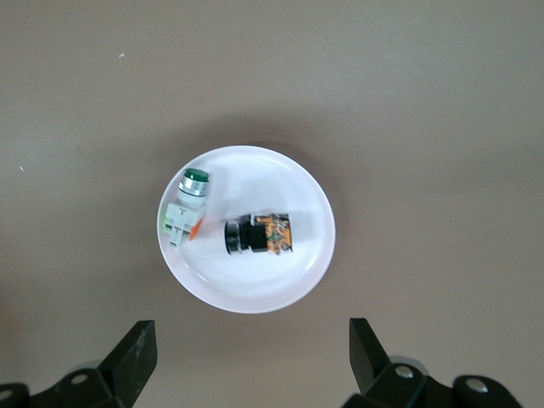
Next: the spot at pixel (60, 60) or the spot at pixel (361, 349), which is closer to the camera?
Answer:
Closer: the spot at pixel (361, 349)
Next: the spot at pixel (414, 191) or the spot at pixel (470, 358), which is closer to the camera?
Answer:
The spot at pixel (414, 191).
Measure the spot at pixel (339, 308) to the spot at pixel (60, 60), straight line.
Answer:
approx 0.391 m
